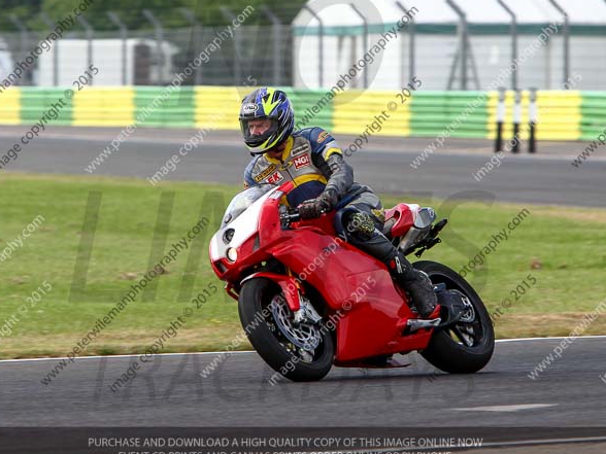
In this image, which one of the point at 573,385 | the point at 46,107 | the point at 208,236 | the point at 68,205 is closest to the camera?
the point at 573,385

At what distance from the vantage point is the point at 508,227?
725 inches

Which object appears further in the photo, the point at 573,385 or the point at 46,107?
the point at 46,107

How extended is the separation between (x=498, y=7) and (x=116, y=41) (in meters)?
13.5

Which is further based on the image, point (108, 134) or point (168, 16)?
point (168, 16)

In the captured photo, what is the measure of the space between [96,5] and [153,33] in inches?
1459

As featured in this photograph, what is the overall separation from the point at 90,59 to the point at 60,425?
118 ft

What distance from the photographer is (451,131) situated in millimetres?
33686

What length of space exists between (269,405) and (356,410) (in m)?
0.48

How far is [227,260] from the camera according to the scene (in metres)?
8.13

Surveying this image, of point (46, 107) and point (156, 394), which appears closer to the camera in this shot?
point (156, 394)

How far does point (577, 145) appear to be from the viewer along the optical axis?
30.8 metres

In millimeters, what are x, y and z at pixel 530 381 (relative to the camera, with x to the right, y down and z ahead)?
(1328, 903, 8453)

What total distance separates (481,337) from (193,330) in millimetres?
3100

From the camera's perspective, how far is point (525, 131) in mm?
31813

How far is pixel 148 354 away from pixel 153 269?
5.01 m

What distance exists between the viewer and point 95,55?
42.1 metres

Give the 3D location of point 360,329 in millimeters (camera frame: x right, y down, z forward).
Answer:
(331, 597, 8368)

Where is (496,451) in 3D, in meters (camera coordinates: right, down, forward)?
(0.87, 1.01, 6.49)

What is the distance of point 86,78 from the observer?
1638 inches

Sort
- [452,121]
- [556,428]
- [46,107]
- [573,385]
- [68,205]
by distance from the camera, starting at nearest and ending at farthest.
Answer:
[556,428]
[573,385]
[68,205]
[452,121]
[46,107]

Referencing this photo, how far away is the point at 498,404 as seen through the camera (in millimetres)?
7668

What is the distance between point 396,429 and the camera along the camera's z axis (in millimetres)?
6939
